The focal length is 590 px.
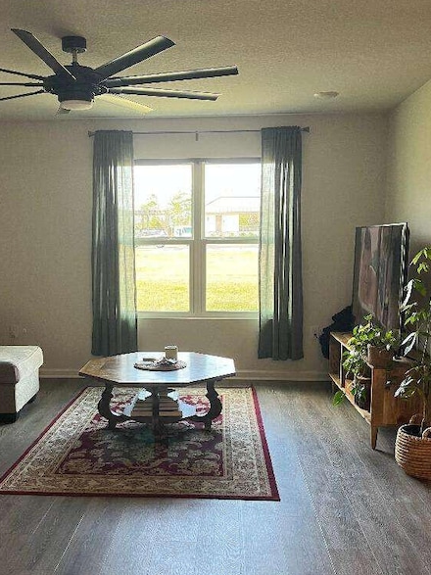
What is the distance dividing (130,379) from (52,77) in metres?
1.99

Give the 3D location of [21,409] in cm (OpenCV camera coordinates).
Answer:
(-162, 102, 481)

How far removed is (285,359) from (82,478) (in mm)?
2974

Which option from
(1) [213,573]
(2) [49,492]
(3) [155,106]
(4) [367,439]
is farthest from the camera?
(3) [155,106]

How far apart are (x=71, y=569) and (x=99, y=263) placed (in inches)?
149

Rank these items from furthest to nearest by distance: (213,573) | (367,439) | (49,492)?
(367,439) → (49,492) → (213,573)

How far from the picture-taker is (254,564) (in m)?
2.58

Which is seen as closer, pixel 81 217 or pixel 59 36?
pixel 59 36

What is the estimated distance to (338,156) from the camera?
590 centimetres

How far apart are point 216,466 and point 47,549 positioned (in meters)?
1.30

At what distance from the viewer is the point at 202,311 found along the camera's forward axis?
6159 millimetres

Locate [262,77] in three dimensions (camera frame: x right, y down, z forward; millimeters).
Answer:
(341, -1550, 4450)

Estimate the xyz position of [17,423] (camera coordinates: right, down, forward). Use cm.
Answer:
(-156, 107, 453)

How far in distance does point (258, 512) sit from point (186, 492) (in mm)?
455

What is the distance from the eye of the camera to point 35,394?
5.20 m

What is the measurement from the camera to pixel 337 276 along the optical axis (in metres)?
5.99

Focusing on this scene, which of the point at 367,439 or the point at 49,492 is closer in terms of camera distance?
the point at 49,492

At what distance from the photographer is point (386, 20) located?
10.7 ft

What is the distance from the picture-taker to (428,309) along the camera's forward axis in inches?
169

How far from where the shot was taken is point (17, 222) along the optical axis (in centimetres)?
606

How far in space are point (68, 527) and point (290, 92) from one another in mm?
3722

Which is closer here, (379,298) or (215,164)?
(379,298)

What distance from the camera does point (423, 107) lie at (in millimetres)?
4694
